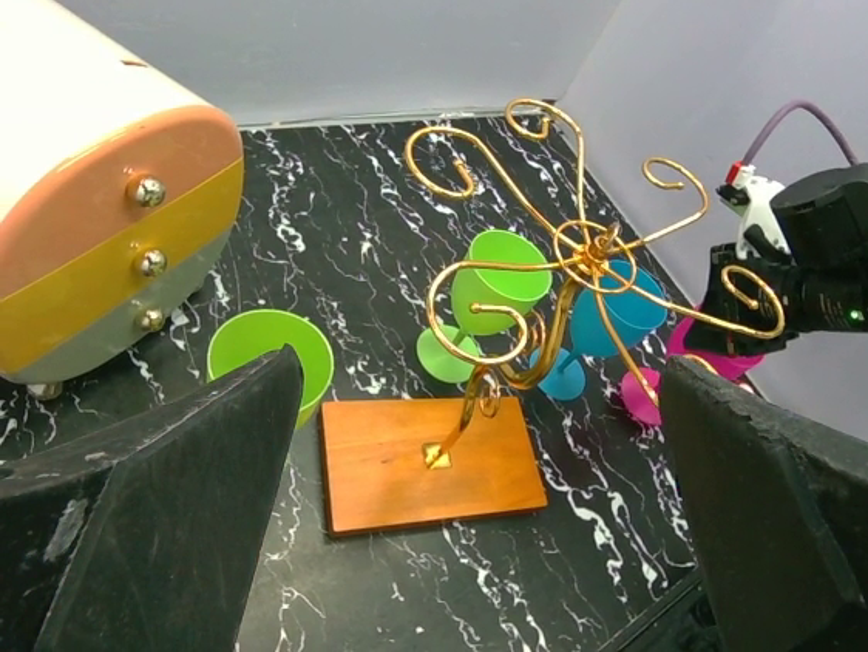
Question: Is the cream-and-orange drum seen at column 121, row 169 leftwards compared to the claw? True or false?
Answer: True.

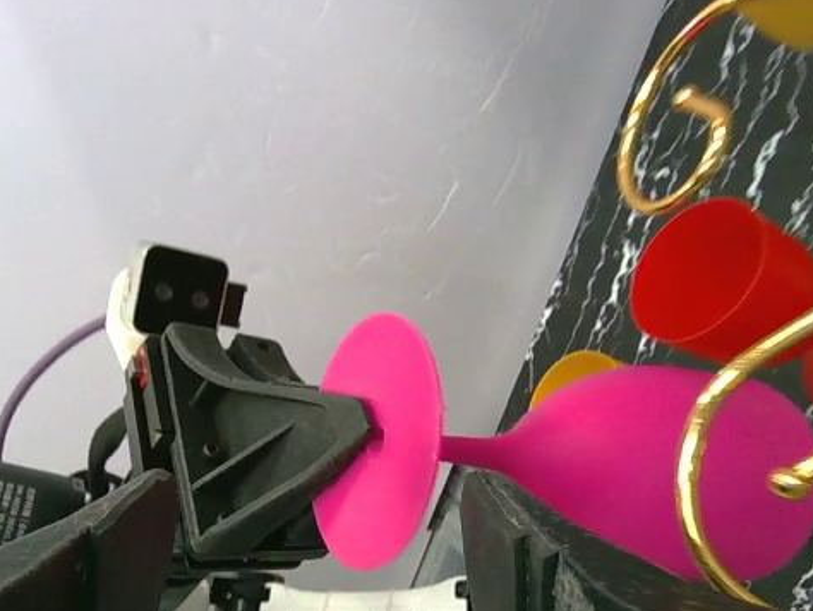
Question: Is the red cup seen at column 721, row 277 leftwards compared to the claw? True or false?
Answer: False.

